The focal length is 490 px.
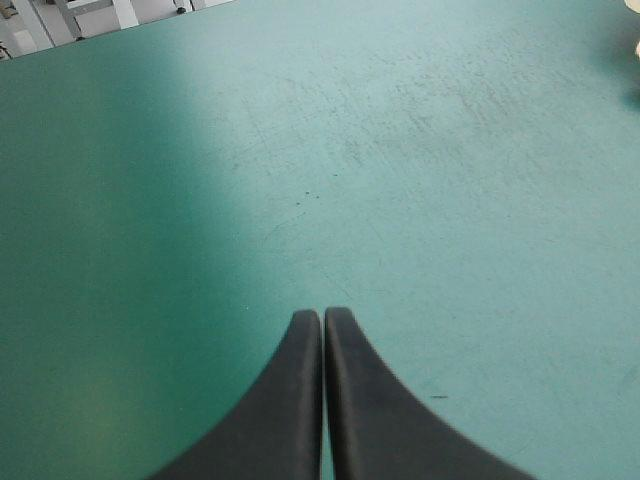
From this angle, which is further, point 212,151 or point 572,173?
point 212,151

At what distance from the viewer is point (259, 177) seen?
0.423 meters

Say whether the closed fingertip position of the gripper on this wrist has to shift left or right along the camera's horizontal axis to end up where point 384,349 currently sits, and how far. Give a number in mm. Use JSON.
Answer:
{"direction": "right", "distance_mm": 39}

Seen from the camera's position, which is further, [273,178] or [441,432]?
[273,178]

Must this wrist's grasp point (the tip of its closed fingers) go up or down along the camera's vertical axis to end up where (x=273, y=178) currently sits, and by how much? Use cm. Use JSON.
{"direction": "up", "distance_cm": 6.3}

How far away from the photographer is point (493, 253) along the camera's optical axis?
1.107 feet

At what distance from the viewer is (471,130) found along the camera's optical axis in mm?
435

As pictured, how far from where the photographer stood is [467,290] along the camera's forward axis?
1.047 feet

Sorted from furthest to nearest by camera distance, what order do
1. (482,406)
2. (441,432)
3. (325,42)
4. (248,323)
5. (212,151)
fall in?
(325,42), (212,151), (248,323), (482,406), (441,432)

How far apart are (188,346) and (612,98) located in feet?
1.352

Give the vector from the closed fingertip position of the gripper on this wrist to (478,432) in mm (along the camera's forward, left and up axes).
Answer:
(139, -83, -81)

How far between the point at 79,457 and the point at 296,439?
26.2 cm

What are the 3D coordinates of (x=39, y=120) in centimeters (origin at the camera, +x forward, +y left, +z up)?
(52.9, 29.3, 10.1)

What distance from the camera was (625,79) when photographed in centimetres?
46.1

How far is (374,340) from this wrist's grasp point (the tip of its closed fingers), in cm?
19.0

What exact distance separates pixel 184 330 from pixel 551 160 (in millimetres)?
306

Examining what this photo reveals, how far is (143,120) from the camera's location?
1.661 feet

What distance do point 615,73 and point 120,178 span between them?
467 mm

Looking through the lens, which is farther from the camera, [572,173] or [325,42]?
[325,42]

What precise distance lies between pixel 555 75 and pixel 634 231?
20.3cm

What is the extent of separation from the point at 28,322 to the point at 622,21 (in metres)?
0.627

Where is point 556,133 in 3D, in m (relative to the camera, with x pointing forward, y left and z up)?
(0.419, -0.202, 0.069)

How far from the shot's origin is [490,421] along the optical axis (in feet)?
0.858

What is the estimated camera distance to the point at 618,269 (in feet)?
1.043

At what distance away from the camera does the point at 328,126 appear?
463 mm

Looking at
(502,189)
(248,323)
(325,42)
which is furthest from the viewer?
(325,42)

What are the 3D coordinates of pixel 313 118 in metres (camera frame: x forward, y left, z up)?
(0.475, 0.002, 0.093)
